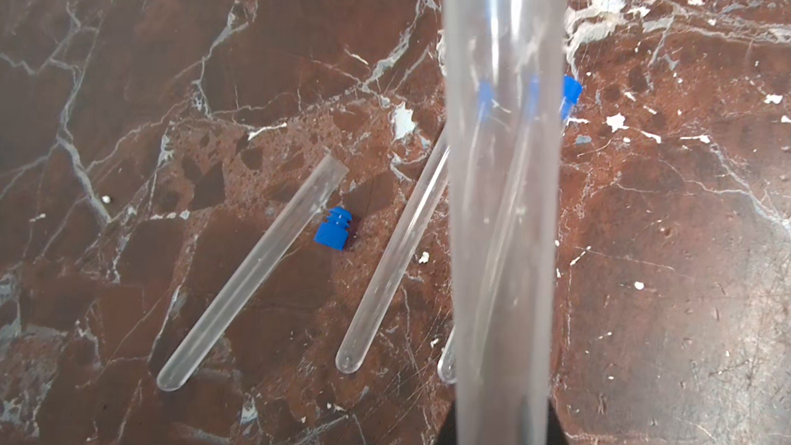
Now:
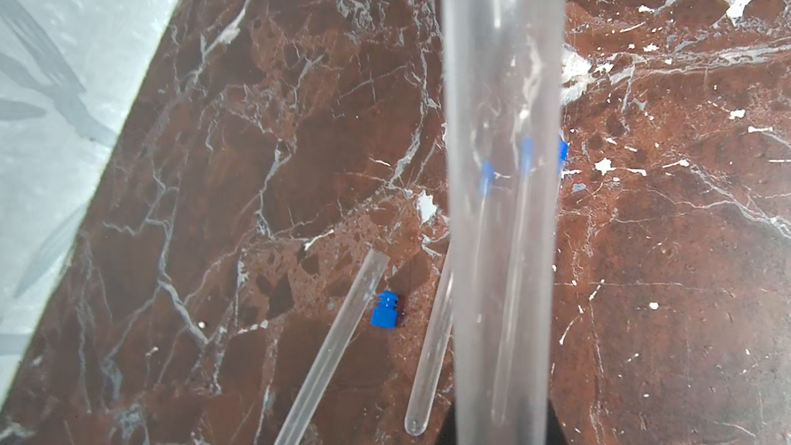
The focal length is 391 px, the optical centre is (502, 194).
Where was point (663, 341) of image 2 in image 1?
[641, 325]
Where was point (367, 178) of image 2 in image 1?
[337, 72]
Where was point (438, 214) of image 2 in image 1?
[415, 133]
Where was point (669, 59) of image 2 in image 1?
[713, 20]
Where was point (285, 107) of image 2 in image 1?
out of view
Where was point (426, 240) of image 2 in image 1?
[396, 160]
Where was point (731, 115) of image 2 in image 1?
[767, 98]
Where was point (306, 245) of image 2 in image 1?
[250, 134]
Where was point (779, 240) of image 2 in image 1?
[787, 244]
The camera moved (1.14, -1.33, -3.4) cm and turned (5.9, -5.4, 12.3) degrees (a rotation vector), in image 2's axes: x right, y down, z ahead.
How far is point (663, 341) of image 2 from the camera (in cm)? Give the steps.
Same point in image 1: (641, 325)
Lens distortion: small, but non-square pixels can throw off triangulation
Depth ≈ 21.3 cm
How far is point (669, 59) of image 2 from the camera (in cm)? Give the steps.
Same point in image 1: (713, 20)
Lens distortion: small, but non-square pixels can throw off triangulation
Depth ≈ 25.3 cm
